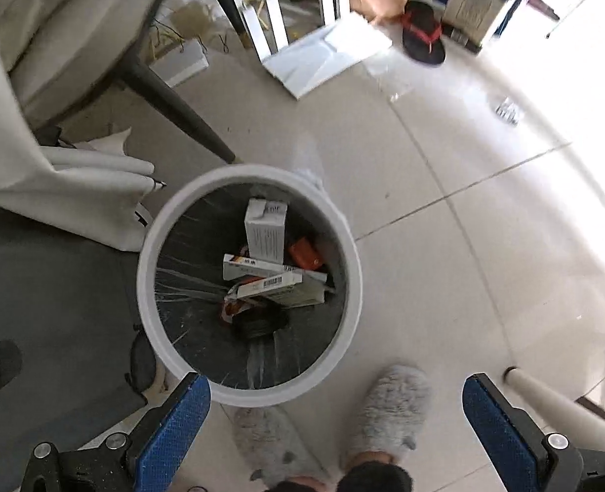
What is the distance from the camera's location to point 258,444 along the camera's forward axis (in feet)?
1.599

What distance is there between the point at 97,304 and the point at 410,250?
56.7 cm

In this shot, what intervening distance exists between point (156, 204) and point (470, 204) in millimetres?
629

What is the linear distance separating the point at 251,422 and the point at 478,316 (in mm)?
479

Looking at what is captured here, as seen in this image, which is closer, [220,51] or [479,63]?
[479,63]

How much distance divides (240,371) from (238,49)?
67.6 cm

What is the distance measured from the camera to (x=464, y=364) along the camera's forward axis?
48.8cm

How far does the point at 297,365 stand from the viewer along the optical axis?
323mm

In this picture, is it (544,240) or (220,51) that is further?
(220,51)

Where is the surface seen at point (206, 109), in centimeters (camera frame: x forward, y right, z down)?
(60.1, -21.5, -30.3)

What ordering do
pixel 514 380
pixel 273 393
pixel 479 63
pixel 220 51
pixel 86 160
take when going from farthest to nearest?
pixel 220 51, pixel 479 63, pixel 514 380, pixel 86 160, pixel 273 393

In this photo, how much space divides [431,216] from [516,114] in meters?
0.338

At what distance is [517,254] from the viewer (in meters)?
0.490

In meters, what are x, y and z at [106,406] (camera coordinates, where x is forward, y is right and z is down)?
(0.383, -0.342, 0.250)

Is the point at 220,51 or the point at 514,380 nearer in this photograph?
the point at 514,380

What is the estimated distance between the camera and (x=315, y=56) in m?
0.556

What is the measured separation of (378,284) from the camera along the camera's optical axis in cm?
52.4

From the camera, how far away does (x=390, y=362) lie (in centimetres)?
50.9

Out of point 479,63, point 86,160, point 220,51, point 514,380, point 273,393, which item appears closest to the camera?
point 273,393

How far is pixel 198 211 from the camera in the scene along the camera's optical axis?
33.4 cm

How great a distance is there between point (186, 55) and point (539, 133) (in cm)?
83.6

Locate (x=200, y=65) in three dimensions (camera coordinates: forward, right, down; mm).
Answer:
(604, -248, -434)

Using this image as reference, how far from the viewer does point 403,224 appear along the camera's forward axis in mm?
527
